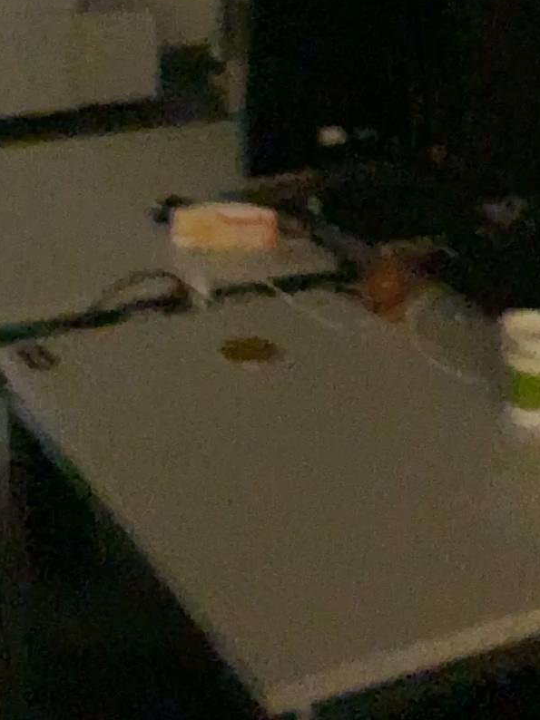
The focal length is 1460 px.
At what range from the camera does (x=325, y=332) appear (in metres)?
2.04

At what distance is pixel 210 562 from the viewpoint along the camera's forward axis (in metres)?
1.52

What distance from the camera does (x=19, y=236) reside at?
7.90 feet

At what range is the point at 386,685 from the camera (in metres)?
1.51

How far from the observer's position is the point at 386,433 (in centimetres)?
177

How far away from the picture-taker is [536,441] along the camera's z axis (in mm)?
1767

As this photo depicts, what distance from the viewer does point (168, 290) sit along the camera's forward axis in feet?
7.15

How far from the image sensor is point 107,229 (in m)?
2.40

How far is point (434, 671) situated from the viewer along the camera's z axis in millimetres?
1421
